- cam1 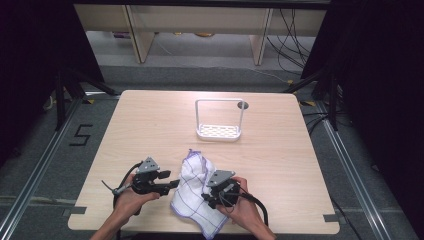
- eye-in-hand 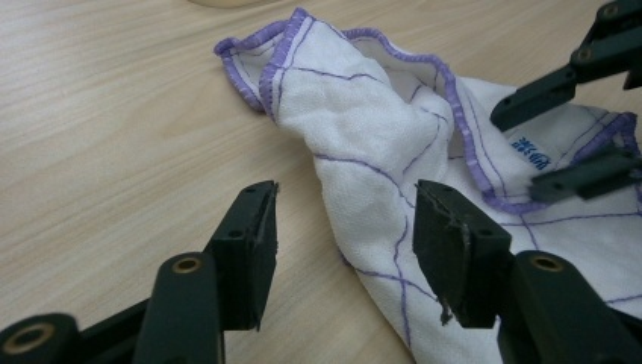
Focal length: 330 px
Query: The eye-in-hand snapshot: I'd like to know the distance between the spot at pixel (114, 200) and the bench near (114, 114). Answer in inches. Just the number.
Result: 2.0
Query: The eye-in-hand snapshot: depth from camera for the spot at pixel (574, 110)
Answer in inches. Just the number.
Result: 7.0
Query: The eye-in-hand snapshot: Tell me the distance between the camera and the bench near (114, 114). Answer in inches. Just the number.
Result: 6.5
